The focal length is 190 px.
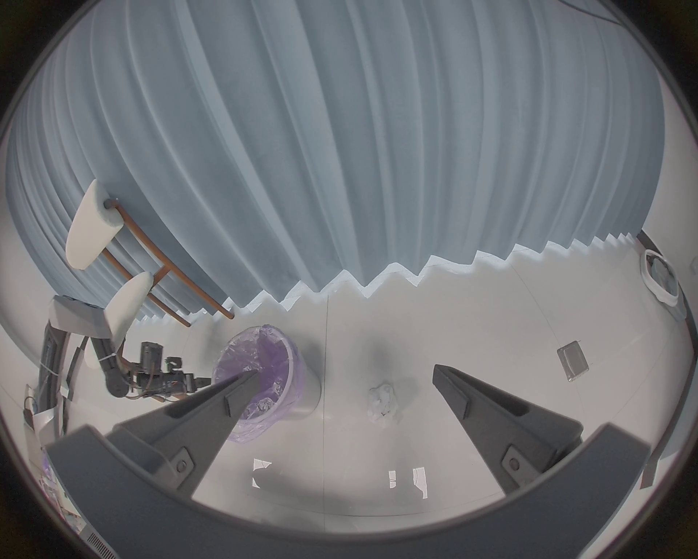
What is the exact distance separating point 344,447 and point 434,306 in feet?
1.721

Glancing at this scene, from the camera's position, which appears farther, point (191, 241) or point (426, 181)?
point (191, 241)

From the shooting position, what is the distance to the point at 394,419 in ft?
1.404

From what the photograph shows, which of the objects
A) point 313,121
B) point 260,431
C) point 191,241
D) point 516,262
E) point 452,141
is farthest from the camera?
point 516,262

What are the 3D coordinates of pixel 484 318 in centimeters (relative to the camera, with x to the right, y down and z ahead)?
(46.1, 12.8, 53.9)

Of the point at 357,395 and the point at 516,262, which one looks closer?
the point at 357,395

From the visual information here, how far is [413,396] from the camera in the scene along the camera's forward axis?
457mm

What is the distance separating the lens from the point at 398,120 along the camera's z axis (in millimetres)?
361

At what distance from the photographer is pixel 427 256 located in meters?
0.698

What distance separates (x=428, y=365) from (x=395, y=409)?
175 mm

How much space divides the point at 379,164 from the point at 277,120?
11.88 inches

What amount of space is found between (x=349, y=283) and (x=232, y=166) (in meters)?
0.600

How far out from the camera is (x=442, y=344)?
53.0 cm

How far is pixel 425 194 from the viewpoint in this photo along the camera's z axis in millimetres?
465

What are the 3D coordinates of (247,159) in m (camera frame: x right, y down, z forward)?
(-0.241, -0.291, 0.373)

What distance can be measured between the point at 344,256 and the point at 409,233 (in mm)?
253

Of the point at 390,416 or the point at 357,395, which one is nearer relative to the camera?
the point at 390,416

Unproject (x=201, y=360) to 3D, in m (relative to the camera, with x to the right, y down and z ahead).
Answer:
(-0.669, 0.369, 0.689)

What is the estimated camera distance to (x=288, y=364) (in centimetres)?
36.0

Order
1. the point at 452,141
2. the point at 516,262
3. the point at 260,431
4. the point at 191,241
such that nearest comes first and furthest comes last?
the point at 260,431, the point at 452,141, the point at 191,241, the point at 516,262

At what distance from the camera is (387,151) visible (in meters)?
0.452

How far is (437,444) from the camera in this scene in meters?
0.355

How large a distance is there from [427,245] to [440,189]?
0.202m
